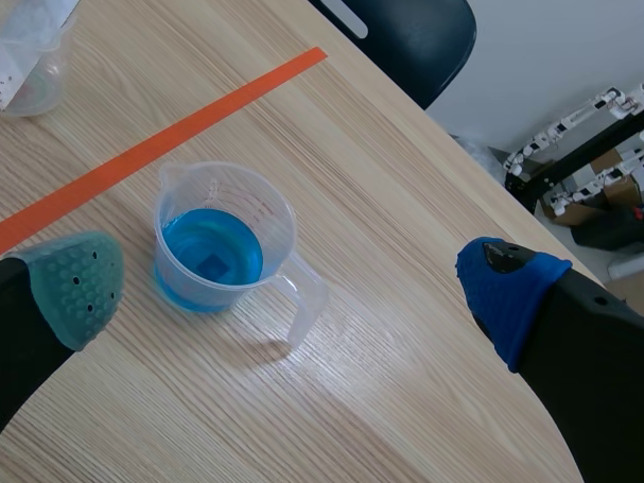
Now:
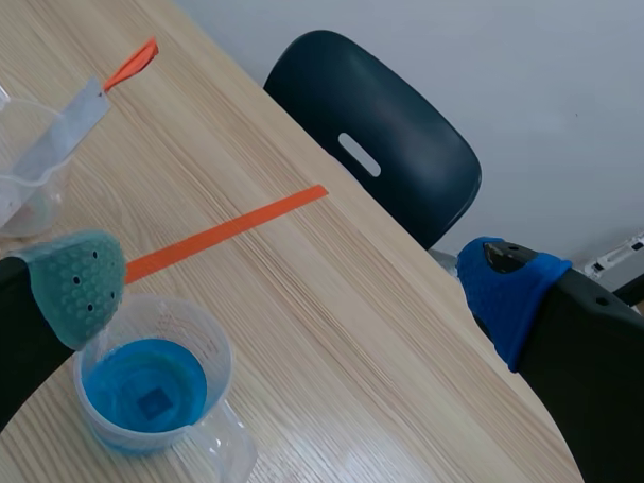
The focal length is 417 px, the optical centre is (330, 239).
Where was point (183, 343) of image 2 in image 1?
[232, 210]
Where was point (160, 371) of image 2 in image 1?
[211, 239]
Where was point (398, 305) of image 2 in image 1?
[408, 166]
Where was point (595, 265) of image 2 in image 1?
[558, 127]
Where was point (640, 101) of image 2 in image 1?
out of view
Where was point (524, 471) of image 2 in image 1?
hidden
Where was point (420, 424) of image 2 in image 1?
[439, 269]
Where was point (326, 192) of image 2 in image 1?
[324, 55]
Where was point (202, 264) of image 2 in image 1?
[220, 136]
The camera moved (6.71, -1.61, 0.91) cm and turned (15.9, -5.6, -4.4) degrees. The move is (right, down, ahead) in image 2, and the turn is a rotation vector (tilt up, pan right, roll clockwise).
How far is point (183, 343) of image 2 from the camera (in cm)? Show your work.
Same point in image 1: (232, 210)
Lens distortion: small
Without the rotation = (232, 210) rotated by (-15.9, 5.6, 4.4) degrees = (271, 321)
Shift in x = 271 - 183 = 88 px
Pixels from centre = 271 - 330 = -59 px
Depth = (focal length * move right - pixels from centre * move ahead) / shift = (417 * 6.71 - (-59) * 0.91) / 88 = (2798.07 - (-53.69)) / 88 = 2851.76 / 88 = 32.4 cm
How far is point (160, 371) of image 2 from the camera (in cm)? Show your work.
Same point in image 1: (211, 239)
Lens distortion: small
Without the rotation = (211, 239) rotated by (-15.9, 5.6, 4.4) degrees = (247, 348)
Shift in x = 247 - 160 = 87 px
Pixels from centre = 247 - 330 = -83 px
Depth = (focal length * move right - pixels from centre * move ahead) / shift = (417 * 6.71 - (-83) * 0.91) / 87 = (2798.07 - (-75.53)) / 87 = 2873.6 / 87 = 33.0 cm
